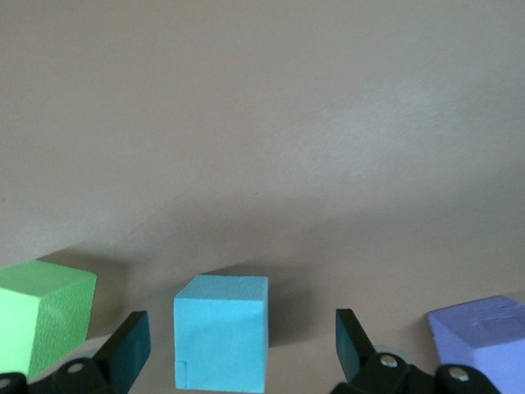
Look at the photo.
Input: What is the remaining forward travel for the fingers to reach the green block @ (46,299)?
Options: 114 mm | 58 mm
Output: 58 mm
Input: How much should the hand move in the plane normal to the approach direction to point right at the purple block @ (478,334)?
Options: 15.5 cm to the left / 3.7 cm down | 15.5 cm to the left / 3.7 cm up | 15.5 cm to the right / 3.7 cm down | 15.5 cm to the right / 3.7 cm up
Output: 15.5 cm to the right / 3.7 cm down
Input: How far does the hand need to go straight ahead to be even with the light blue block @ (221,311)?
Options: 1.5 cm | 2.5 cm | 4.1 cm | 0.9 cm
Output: 4.1 cm
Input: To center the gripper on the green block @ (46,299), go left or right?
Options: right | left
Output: left
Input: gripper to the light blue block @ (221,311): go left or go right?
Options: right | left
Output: left
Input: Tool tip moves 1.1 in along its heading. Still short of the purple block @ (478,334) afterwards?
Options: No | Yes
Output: Yes
